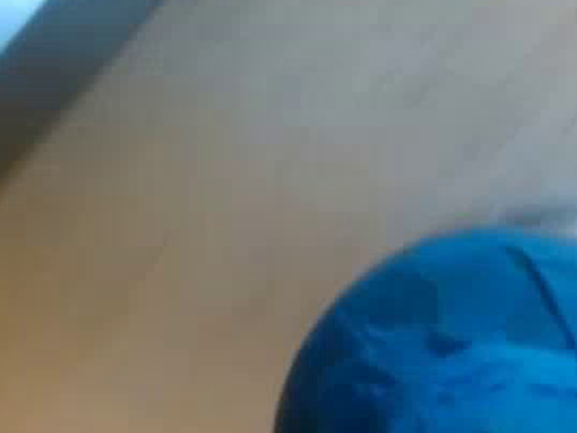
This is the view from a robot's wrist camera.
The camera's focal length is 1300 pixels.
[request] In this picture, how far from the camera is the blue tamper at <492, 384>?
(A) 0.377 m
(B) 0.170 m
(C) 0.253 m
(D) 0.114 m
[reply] (D)
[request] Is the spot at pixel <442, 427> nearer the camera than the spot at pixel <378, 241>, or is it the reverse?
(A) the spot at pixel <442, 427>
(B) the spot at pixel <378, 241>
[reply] (A)
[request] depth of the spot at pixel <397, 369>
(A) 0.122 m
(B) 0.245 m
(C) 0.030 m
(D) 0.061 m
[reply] (A)
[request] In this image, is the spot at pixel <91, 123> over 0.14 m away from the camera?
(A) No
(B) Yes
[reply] (B)
